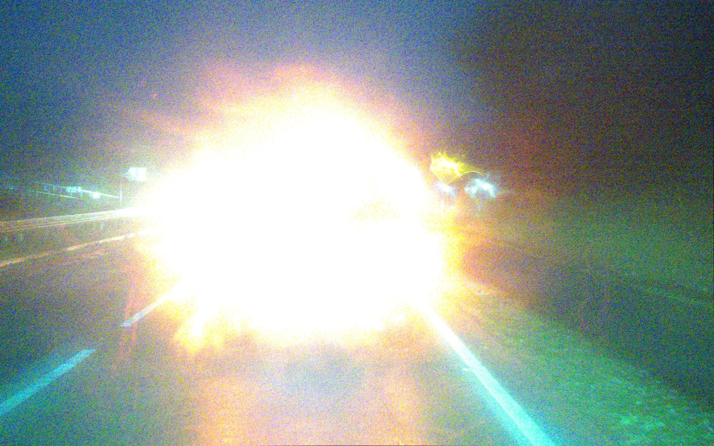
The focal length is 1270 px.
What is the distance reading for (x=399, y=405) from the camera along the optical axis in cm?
935

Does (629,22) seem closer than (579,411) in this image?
No

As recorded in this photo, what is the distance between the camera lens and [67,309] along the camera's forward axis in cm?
1619

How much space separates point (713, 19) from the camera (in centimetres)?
2715

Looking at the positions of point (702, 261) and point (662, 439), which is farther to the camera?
point (702, 261)

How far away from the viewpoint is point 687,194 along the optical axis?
1109 inches

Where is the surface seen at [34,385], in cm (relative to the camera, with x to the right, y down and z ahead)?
(-249, 130, 992)

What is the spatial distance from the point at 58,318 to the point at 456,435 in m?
8.37

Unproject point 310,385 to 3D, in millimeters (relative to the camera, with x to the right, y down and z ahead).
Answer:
(-376, 1418, 10875)

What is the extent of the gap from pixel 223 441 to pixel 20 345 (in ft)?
16.8

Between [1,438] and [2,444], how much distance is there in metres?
0.22

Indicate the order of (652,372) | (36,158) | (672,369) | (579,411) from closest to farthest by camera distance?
(579,411) → (652,372) → (672,369) → (36,158)

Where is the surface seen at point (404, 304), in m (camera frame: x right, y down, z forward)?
(0.44, 0.75, 11.10)

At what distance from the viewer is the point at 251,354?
11120 mm

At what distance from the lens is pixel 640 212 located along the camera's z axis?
34000mm

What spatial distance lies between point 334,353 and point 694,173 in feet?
69.4

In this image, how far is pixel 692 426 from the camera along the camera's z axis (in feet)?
25.2

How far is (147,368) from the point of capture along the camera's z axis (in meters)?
11.0

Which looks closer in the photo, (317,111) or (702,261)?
(317,111)

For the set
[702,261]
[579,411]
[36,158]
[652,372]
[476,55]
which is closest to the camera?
[579,411]

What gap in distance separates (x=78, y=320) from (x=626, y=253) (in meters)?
17.4

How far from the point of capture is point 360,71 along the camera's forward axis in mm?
11071

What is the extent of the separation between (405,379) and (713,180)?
1525cm
